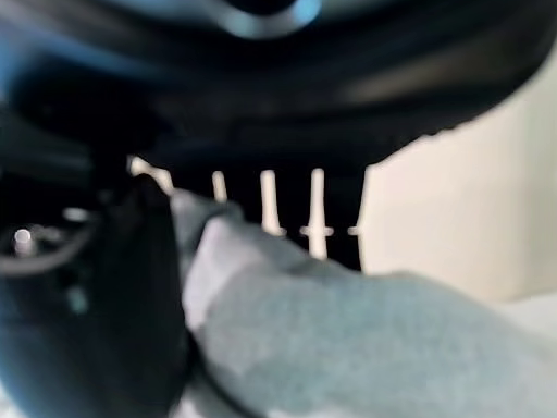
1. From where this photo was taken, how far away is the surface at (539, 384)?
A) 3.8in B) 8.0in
A
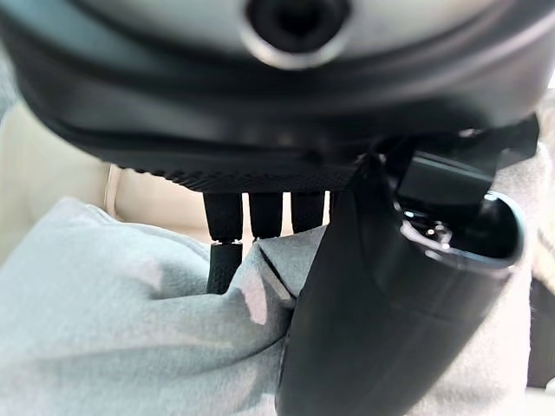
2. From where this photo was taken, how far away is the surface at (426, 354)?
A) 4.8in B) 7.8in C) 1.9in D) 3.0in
D
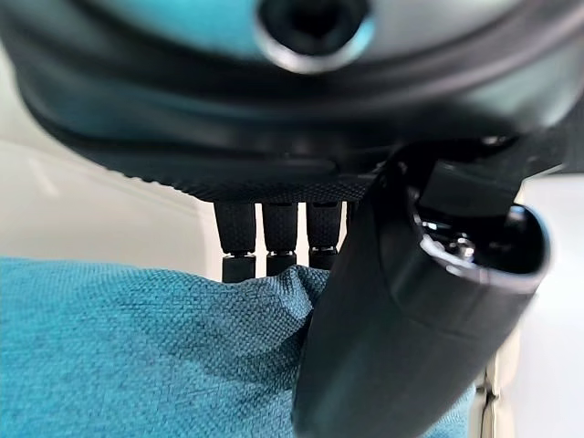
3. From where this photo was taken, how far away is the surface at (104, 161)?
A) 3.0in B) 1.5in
A
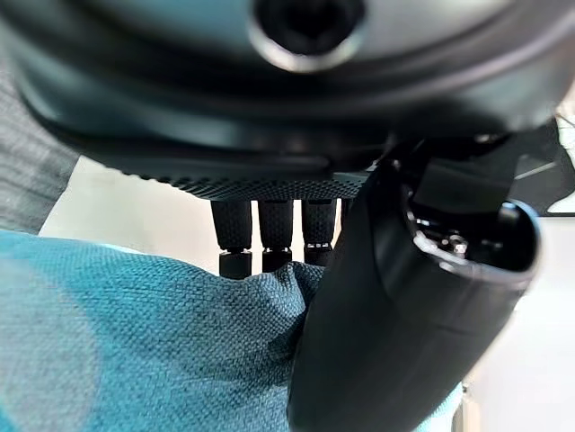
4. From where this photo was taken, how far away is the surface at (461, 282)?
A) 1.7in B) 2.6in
B
